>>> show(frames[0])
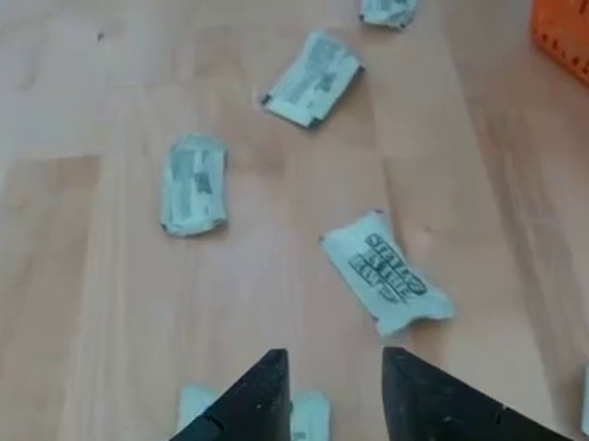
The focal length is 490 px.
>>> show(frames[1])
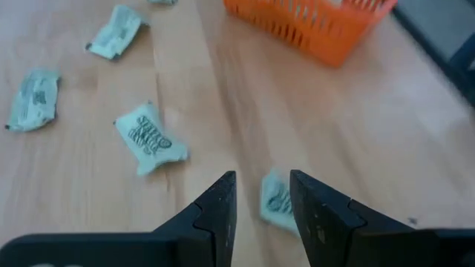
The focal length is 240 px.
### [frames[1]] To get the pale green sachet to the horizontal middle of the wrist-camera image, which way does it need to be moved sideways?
Right.

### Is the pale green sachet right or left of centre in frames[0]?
Right.

